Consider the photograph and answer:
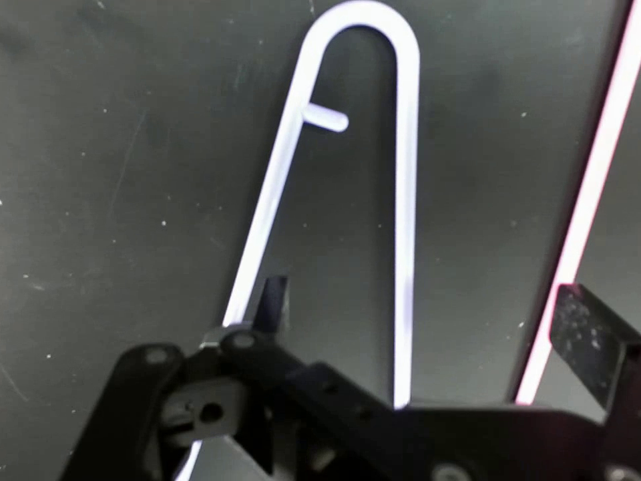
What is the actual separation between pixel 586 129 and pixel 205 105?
0.139 metres

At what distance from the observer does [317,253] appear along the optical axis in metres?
0.197

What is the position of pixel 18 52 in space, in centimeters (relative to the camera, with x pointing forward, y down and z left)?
(15.7, -5.9, 9.5)

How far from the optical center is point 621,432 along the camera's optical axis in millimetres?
78

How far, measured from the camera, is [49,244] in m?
0.186

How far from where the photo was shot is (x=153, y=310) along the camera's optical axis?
0.668ft

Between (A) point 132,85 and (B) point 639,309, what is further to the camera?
(B) point 639,309

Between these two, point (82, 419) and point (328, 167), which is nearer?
point (328, 167)

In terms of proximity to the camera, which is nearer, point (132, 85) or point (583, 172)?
point (132, 85)

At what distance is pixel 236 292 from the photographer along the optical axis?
20.2 centimetres

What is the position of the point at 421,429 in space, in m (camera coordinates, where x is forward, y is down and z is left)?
(0.078, 0.031, -0.016)

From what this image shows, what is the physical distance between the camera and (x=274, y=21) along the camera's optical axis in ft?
0.519

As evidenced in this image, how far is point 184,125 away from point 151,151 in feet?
0.051

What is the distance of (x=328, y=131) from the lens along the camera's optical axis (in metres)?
0.175

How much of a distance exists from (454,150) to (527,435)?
0.116m

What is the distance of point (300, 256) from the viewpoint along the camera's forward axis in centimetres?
19.7

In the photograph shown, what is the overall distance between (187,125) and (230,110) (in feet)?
0.051

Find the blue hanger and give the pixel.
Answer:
(406, 141)
